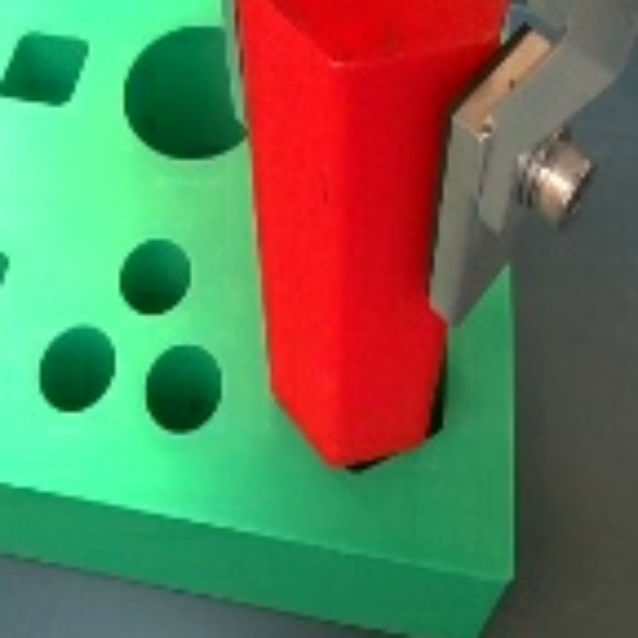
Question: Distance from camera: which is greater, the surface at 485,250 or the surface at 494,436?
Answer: The surface at 494,436

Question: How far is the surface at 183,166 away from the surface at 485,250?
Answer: 13.1 cm

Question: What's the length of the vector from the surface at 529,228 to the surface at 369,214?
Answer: 18.0 cm

